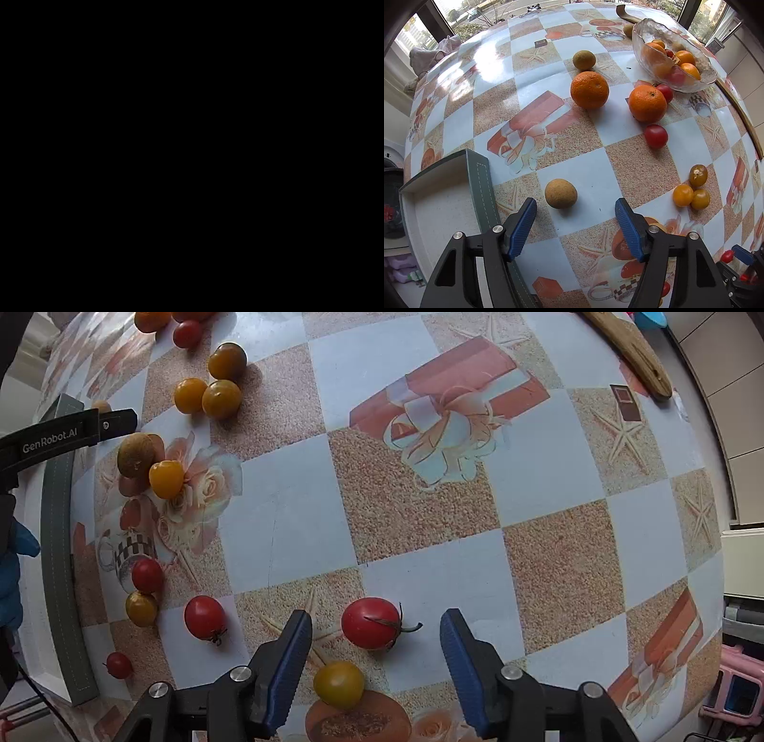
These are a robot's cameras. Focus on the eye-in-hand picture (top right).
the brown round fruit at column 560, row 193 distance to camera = 4.2 in
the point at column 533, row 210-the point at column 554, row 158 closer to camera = the point at column 533, row 210
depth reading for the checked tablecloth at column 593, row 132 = 5.3 in
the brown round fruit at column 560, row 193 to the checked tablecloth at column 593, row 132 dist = 2.6 in
